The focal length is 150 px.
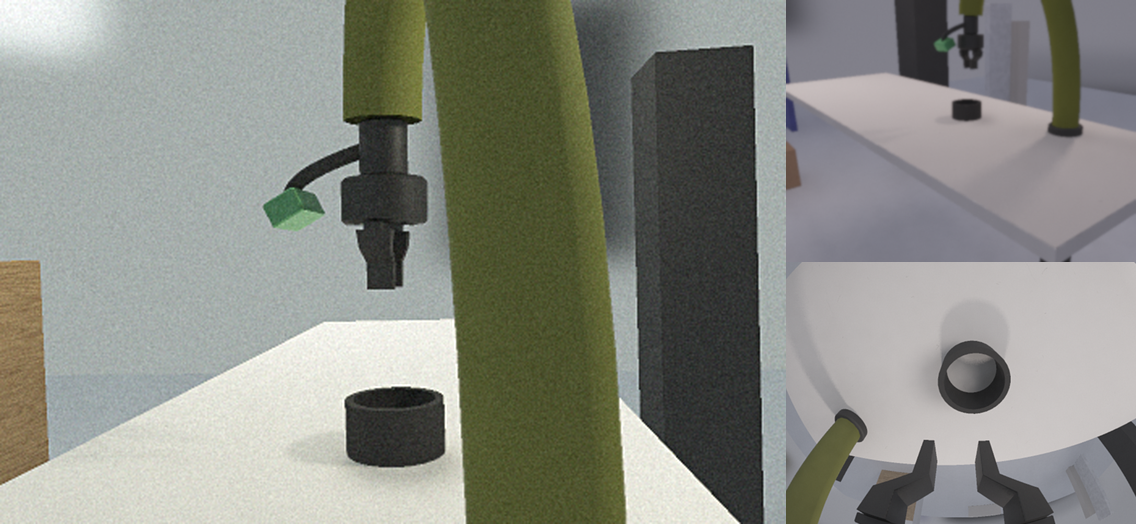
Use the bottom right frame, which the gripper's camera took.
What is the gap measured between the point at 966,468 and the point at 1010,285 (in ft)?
6.359

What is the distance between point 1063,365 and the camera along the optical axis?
21.6 centimetres

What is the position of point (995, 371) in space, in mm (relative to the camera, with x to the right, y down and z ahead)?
(54, -33, 222)

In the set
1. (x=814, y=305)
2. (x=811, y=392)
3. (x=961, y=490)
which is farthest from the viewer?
(x=961, y=490)

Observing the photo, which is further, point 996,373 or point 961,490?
point 961,490

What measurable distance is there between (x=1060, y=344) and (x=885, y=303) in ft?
0.923

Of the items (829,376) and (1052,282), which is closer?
(1052,282)

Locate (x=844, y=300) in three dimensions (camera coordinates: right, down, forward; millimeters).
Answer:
(-191, -153, 153)

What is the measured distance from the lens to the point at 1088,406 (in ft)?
0.860

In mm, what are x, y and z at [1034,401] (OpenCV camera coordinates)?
(136, 16, 250)

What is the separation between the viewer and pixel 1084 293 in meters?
0.150

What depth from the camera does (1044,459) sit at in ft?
5.696

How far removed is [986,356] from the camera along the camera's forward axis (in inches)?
8.30

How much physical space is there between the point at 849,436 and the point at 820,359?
0.576ft

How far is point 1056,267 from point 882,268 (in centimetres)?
26.8

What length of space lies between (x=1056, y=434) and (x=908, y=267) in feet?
1.440

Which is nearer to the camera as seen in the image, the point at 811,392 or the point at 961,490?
the point at 811,392

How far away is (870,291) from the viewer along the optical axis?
15.4cm

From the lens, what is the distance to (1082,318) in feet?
0.565

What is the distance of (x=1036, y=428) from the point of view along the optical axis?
28.2 cm

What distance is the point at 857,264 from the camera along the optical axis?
4.95 inches

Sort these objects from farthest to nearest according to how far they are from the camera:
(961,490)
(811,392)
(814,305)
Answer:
(961,490) > (811,392) > (814,305)

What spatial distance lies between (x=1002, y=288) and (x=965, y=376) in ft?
0.473
